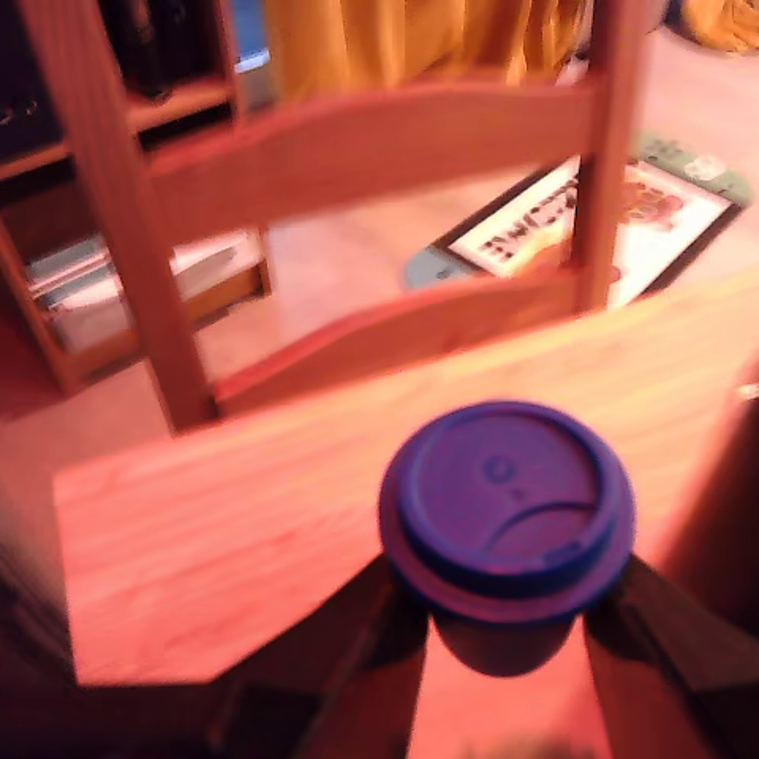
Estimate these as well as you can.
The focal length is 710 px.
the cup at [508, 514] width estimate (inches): 1.3
